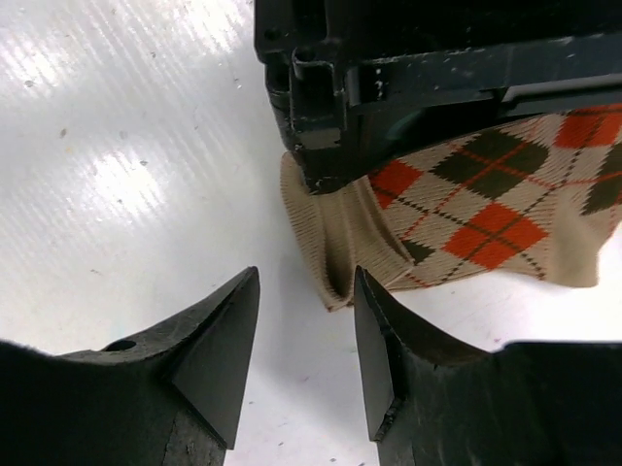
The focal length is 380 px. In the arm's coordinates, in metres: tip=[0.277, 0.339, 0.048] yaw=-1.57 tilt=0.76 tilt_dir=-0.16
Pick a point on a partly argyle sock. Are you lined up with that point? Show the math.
Partly argyle sock: pixel (521, 198)
Spot straight below the gripper: (297, 259)
Offset right in the image ~ 0.110 m
Offset up in the image ~ 0.030 m
Image right, in the arm's axes = (cos(yaw), sin(yaw)) = (cos(-1.57), sin(-1.57)) = (0.001, -1.000)
Image up, in the arm's axes = (-sin(yaw), cos(yaw)) = (1.000, 0.001)
Move = offset right * image right + offset up * image up = 0.110 * (0.001, -1.000) + 0.030 * (1.000, 0.001) = (0.030, -0.110) m
New position = tip + move = (0.277, 0.339) + (0.030, -0.110) = (0.307, 0.229) m
Length of the move = sqrt(0.030**2 + (-0.110)**2) = 0.114 m
Lined up (within 0.02 m)? 0.114 >= 0.02, so no
